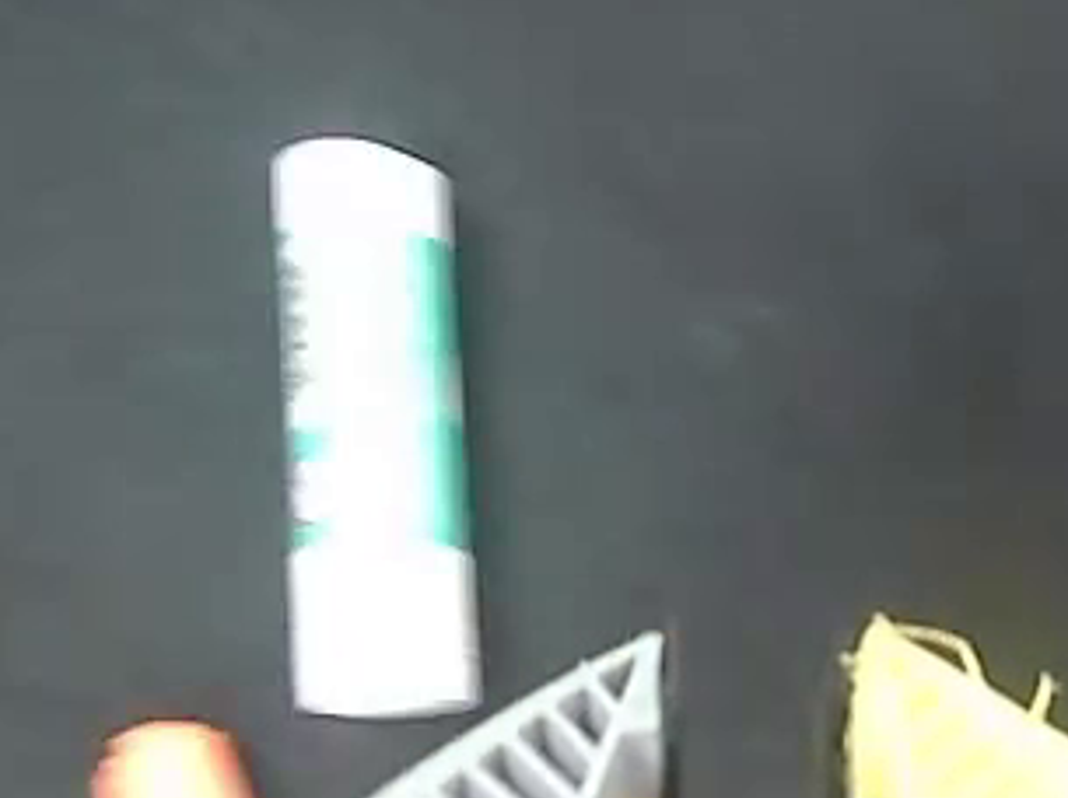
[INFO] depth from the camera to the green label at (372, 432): 21 centimeters
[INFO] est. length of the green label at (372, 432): 8 centimeters
